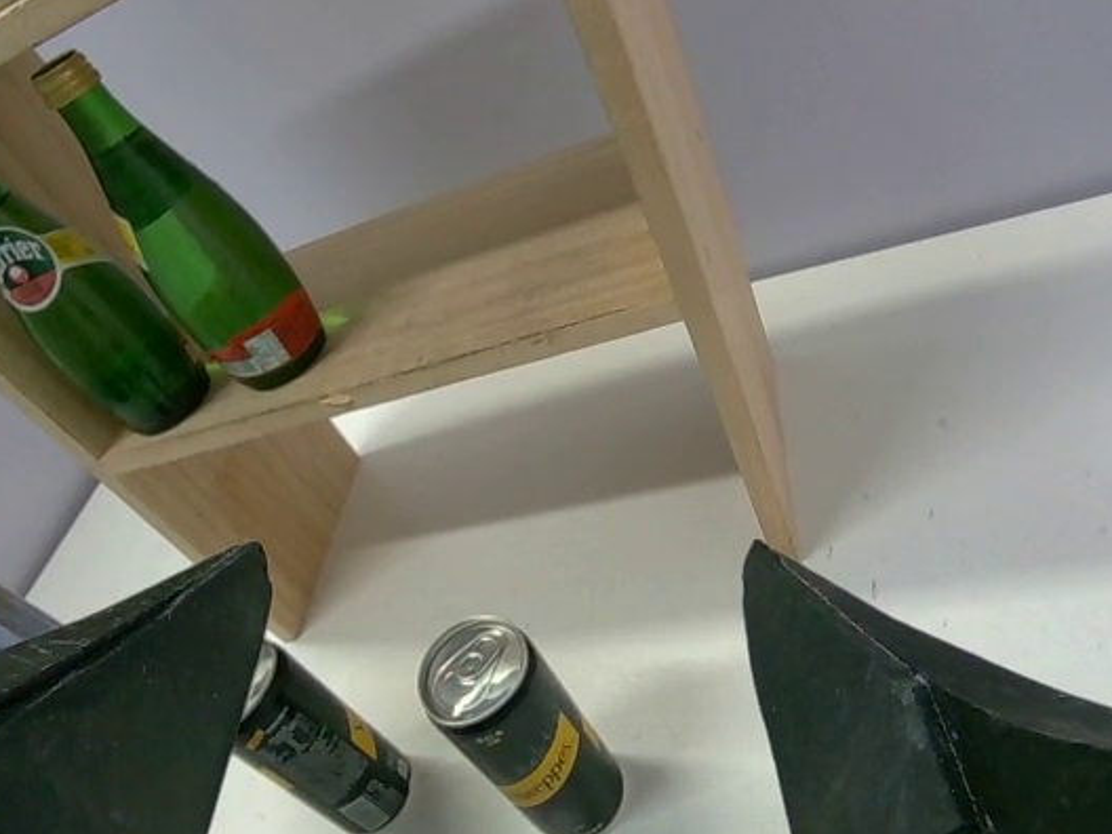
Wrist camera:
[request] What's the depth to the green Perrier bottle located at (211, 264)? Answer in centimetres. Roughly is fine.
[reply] Maybe 43 cm.
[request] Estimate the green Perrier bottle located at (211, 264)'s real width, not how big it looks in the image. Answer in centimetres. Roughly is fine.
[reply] Just about 5 cm.
